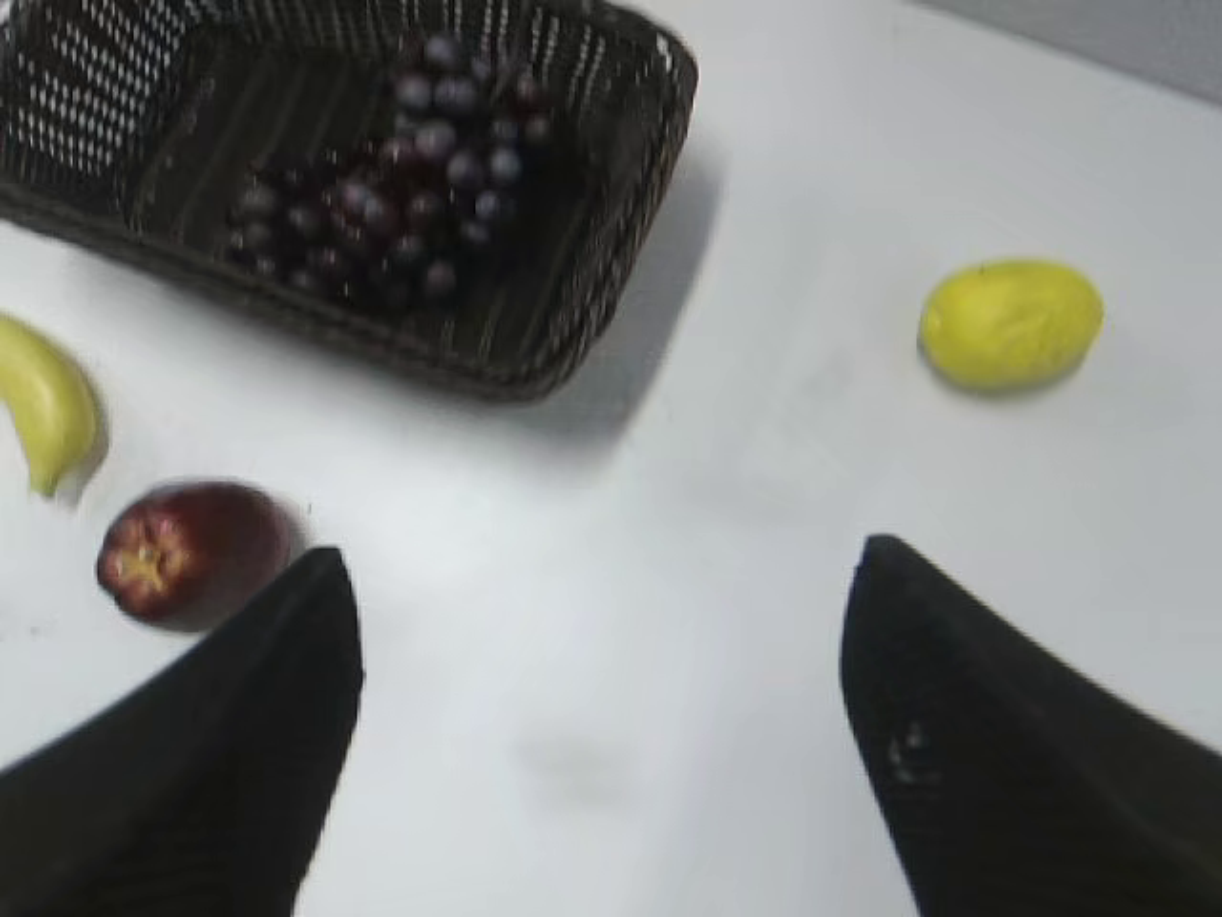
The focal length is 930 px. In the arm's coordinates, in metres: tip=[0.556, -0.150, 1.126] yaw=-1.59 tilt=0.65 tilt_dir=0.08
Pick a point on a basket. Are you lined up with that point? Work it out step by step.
Basket: at (590, 266)
Where the gripper would land if lowered vertically: (645, 632)
Gap right in the image ≈ -0.021 m
Gap up in the image ≈ 0.157 m
Image right, in the arm's axes = (cos(yaw), sin(yaw)) = (cos(-1.59), sin(-1.59)) = (-0.019, -1.000)
Image up, in the arm's axes = (-sin(yaw), cos(yaw)) = (1.000, -0.019)
Move = gap right * image right + gap up * image up = -0.021 * (-0.019, -1.000) + 0.157 * (1.000, -0.019) = (0.157, 0.018) m
New position = tip + move = (0.556, -0.150) + (0.157, 0.018) = (0.713, -0.132) m
Length of the move = sqrt(0.157^2 + 0.018^2) = 0.158 m
Lined up (within 0.02 m)? 0.158 >= 0.02, so no
